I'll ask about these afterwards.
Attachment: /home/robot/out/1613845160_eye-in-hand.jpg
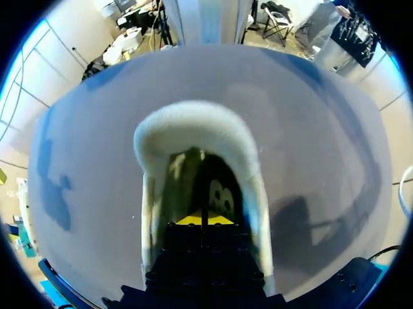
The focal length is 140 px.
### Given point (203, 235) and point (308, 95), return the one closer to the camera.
point (203, 235)

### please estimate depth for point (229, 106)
~0.171 meters

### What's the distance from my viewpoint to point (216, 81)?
~0.180 meters

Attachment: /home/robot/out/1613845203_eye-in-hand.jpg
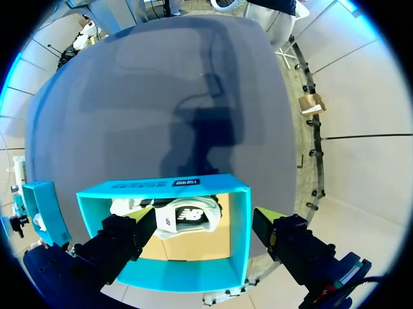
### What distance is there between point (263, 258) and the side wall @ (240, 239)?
~1.576 meters

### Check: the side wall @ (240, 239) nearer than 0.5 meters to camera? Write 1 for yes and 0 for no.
1

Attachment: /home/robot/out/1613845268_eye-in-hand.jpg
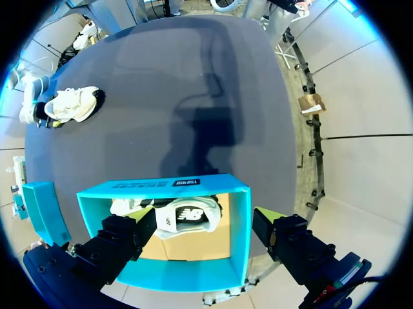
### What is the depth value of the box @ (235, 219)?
~0.298 meters

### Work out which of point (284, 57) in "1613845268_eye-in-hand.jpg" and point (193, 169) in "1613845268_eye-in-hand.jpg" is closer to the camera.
point (193, 169) in "1613845268_eye-in-hand.jpg"

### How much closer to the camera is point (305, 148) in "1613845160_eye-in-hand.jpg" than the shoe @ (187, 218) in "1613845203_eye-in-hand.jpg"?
0.149 meters

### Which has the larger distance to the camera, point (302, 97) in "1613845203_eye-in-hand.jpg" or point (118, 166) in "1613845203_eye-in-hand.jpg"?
point (302, 97) in "1613845203_eye-in-hand.jpg"

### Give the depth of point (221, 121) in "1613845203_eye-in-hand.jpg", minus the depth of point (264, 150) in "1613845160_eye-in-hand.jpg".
0.195 meters

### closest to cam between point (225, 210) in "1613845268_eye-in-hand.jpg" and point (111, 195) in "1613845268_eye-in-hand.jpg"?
point (111, 195) in "1613845268_eye-in-hand.jpg"

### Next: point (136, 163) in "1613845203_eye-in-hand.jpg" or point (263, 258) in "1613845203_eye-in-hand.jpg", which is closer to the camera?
point (136, 163) in "1613845203_eye-in-hand.jpg"

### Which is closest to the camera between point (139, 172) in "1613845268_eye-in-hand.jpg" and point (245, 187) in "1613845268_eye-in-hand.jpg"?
point (245, 187) in "1613845268_eye-in-hand.jpg"

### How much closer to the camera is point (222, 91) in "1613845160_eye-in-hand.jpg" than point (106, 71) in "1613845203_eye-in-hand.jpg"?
0.141 meters

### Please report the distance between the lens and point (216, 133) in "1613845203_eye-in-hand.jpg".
~0.352 meters

